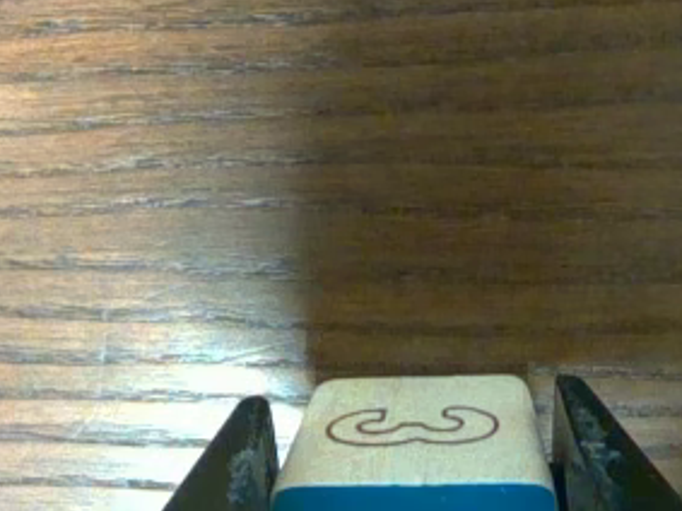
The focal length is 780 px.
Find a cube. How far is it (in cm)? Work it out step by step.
Position in the image: (413, 500)
Edge pixels: (275, 494), (553, 494)
Span in pixels = 553 - 275 = 278 px
Physical span ≈ 2.8 cm
Distance from the camera = focal length · physical span / span in pixels = 780 · 2.8 / 278 = 7.9 cm
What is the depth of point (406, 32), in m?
0.105
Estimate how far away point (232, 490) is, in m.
0.072
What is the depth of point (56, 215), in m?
0.112
